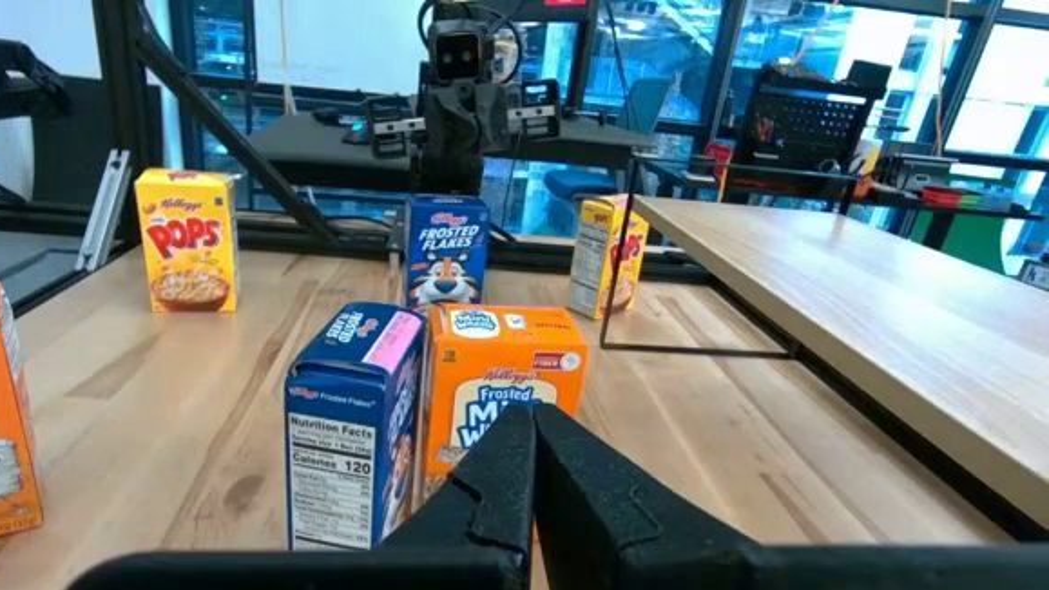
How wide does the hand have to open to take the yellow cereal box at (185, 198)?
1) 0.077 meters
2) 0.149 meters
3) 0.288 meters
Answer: 1
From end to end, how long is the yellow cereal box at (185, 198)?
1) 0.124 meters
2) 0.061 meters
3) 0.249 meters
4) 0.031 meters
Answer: 1
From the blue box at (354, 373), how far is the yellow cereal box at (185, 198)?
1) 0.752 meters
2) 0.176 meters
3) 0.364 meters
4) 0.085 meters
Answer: 3
